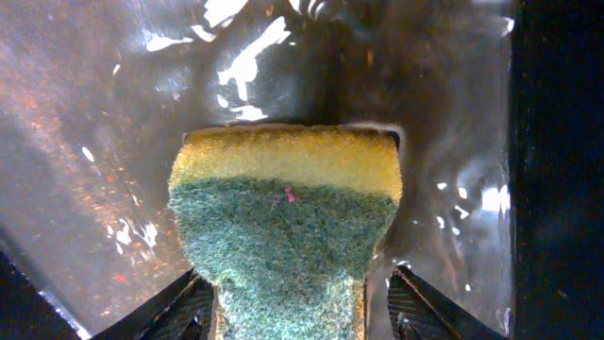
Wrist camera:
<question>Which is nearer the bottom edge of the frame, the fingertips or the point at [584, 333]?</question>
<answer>the point at [584, 333]</answer>
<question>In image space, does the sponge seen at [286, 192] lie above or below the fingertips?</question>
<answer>above</answer>
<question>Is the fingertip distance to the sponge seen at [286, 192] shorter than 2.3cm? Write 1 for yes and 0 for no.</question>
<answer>0</answer>
